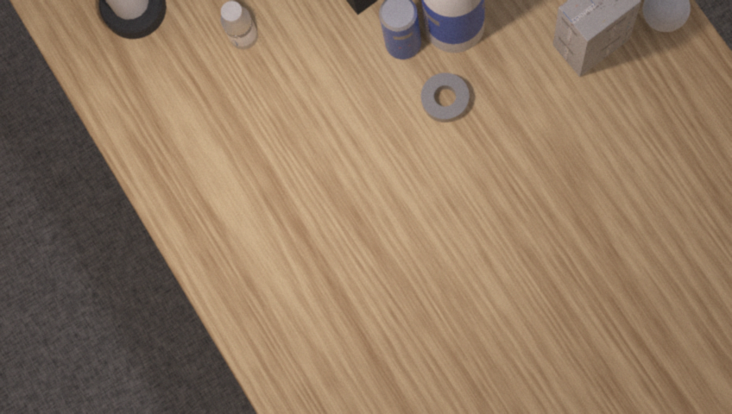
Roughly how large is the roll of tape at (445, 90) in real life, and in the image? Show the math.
Actual size ≈ 7.3 cm
Opposite edges: (445, 72), (445, 122)
Size in the image = 122 - 72 = 50 px
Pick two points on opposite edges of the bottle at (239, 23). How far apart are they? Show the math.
Actual size ≈ 4.2 cm
Opposite edges: (225, 31), (251, 18)
Size in the image = √((251 - 225)² + (31 - 18)²) = 29 px
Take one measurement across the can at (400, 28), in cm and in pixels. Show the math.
Actual size ≈ 5.2 cm
Opposite edges: (383, 31), (419, 26)
Size in the image = √((419 - 383)² + (31 - 26)²) = 36 px
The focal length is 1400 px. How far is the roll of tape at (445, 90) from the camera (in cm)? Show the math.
Distance from the camera = focal length × actual size / size in the image = 1400 × 7.3 / 50 = 204.4 cm
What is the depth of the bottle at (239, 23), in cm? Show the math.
Distance from the camera = focal length × actual size / size in the image = 1400 × 4.2 / 29 = 202.8 cm
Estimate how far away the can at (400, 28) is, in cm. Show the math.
Distance from the camera = focal length × actual size / size in the image = 1400 × 5.2 / 36 = 202.2 cm
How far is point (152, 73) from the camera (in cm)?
208.5
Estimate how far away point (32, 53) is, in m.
2.833
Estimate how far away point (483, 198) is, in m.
2.004
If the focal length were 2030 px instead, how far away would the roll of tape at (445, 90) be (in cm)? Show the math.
Distance from the camera = focal length × actual size / size in the image = 2030 × 7.3 / 50 = 296.4 cm
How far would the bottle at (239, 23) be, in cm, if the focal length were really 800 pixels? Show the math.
Distance from the camera = focal length × actual size / size in the image = 800 × 4.2 / 29 = 115.9 cm
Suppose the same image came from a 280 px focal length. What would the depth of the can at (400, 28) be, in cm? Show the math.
Distance from the camera = focal length × actual size / size in the image = 280 × 5.2 / 36 = 40.4 cm
